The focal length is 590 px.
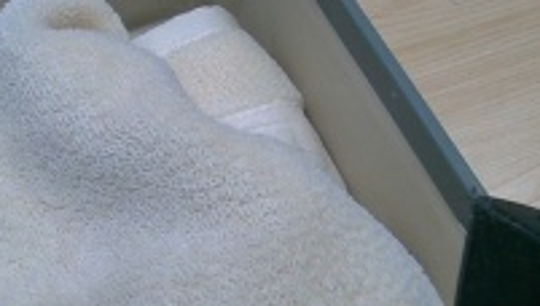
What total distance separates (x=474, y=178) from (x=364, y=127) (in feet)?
0.138

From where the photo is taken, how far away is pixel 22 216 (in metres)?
0.139

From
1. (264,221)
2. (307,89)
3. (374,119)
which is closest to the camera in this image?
(264,221)

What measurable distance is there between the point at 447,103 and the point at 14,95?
20.5 centimetres

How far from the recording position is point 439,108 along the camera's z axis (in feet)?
0.947

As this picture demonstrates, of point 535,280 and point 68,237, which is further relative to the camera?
point 68,237

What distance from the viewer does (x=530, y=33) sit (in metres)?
0.316

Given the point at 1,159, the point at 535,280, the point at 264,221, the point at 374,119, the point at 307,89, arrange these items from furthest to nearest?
the point at 307,89 → the point at 374,119 → the point at 1,159 → the point at 264,221 → the point at 535,280

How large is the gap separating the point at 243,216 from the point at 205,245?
1.1cm

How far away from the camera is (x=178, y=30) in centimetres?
23.8

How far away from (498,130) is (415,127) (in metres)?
0.125

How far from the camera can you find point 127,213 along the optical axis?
5.30 inches

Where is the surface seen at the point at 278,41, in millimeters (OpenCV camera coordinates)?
(2, -43, 234)

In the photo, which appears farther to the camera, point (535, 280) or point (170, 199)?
point (170, 199)

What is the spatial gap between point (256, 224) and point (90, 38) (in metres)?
0.071

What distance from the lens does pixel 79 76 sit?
0.144m

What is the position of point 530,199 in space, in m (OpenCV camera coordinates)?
(0.108, 0.021, 0.271)

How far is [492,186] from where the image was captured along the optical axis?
27.2 cm

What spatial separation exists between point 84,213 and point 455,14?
0.783 ft

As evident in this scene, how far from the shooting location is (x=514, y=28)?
0.316 m

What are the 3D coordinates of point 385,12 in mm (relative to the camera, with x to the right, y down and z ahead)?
(56, -70, 313)

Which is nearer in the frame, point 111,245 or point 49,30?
point 111,245

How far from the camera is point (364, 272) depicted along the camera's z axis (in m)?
0.125
